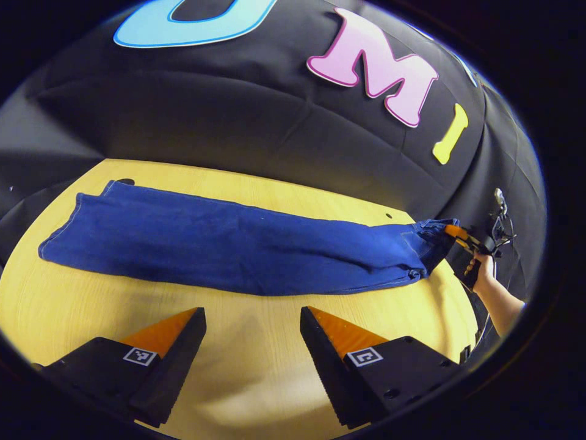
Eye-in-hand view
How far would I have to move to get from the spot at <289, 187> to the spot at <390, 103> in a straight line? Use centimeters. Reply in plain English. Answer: Somewhere around 37.0cm.
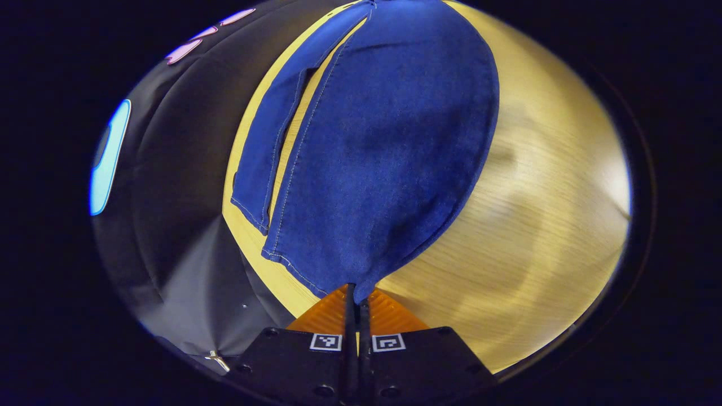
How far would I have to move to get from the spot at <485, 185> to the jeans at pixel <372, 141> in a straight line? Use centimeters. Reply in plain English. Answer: Somewhere around 8.8cm.
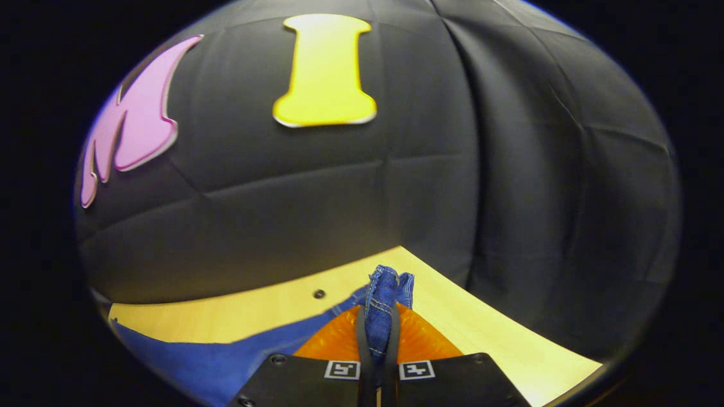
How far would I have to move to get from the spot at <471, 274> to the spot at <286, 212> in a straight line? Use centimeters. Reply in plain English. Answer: Somewhere around 54.2cm.
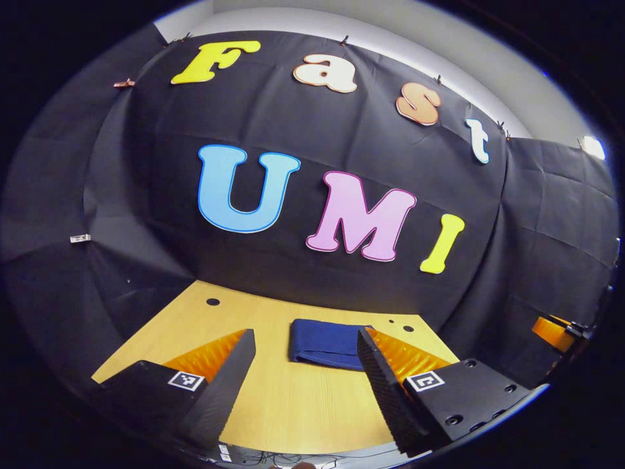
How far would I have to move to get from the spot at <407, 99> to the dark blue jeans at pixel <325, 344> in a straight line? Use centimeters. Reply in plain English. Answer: Somewhere around 101.3cm.
